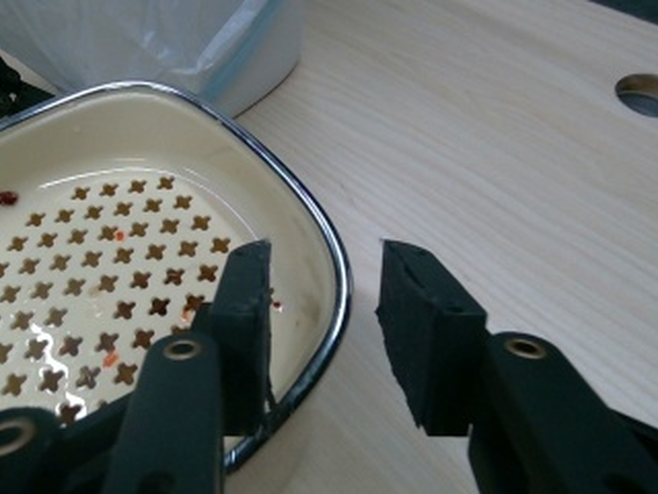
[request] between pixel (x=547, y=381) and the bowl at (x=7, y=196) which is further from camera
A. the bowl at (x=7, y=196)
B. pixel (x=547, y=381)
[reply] A
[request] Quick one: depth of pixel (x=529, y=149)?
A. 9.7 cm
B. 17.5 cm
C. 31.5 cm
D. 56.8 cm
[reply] C
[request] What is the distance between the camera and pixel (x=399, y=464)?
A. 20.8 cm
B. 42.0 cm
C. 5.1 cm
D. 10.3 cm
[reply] A
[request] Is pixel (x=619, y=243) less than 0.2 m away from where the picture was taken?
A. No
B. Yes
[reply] A
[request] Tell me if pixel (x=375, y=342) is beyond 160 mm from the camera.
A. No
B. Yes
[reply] B
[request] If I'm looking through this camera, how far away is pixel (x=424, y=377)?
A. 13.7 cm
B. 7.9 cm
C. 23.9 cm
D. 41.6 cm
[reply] B
